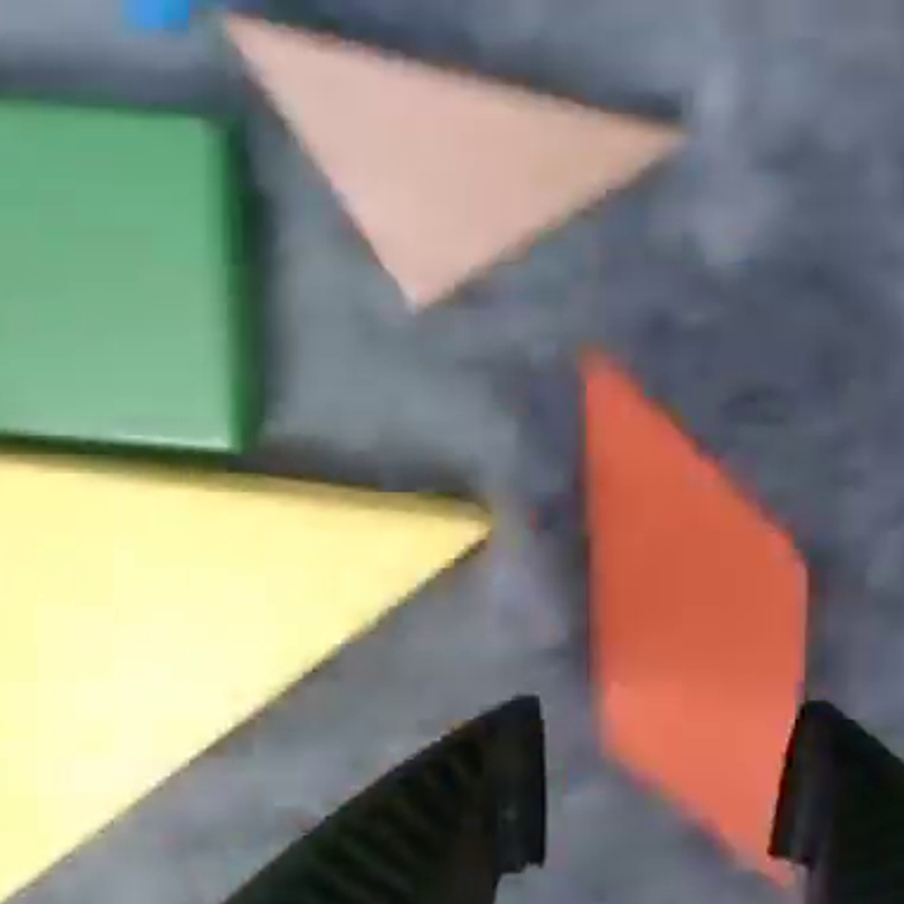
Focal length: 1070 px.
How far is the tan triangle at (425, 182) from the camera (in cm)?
10.9
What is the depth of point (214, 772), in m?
0.15
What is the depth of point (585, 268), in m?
0.13
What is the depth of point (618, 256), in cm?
12.7
